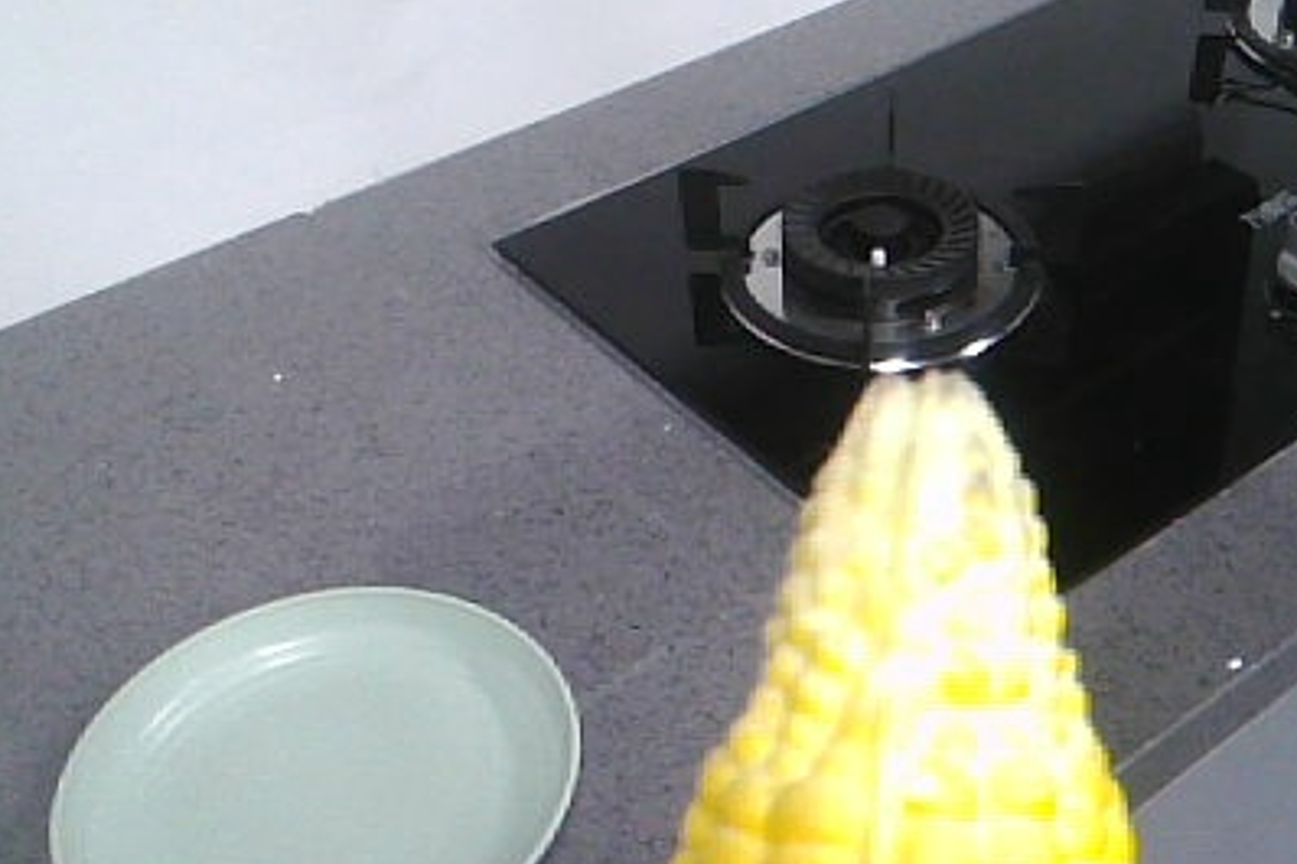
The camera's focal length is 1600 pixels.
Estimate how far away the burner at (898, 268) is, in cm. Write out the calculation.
True size ~ 15.9 cm
Edge pixels: (744, 268), (1037, 268)
Apparent size = 1037 - 744 = 293 px
Distance from the camera = focal length * true size / apparent size = 1600 * 15.9 / 293 = 86.8 cm
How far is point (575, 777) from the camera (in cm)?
62.1
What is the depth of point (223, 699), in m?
0.666
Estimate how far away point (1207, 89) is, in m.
1.024
